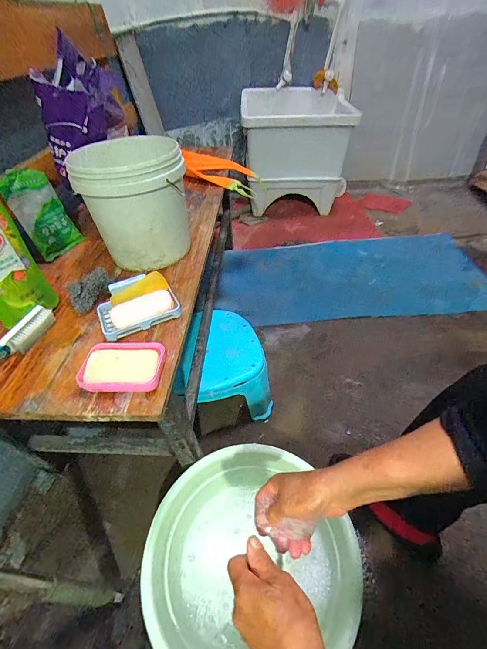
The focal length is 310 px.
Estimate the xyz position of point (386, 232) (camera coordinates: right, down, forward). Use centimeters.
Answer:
(72.7, -46.6, 155.5)

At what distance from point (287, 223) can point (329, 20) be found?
2.610ft

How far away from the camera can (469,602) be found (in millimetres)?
569

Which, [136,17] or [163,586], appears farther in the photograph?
[136,17]

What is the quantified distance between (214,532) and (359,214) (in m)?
1.521

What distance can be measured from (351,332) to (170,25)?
1.419 meters

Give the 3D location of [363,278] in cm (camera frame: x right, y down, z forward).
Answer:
(49.1, -18.7, 125.6)

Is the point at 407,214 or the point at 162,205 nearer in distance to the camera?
the point at 162,205

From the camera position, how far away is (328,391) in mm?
903

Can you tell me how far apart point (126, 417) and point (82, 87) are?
2.131 feet

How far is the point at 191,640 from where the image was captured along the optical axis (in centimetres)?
49.9

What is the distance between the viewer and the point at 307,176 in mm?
1435

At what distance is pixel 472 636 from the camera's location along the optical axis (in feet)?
1.780

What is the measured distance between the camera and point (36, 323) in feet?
1.629

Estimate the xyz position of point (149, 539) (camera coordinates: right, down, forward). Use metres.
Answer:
(-0.172, 0.395, 0.561)

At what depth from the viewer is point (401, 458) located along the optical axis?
321 mm

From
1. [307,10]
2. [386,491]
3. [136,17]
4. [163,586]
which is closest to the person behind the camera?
[386,491]

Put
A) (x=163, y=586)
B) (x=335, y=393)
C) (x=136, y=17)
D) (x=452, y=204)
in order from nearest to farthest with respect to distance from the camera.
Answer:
(x=163, y=586) → (x=335, y=393) → (x=136, y=17) → (x=452, y=204)

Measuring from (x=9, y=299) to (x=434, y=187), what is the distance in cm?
194.3

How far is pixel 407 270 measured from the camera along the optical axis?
1263 millimetres

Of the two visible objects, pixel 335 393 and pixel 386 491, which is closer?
pixel 386 491

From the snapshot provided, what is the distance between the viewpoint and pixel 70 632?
1.907 ft

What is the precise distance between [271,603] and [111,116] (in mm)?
811
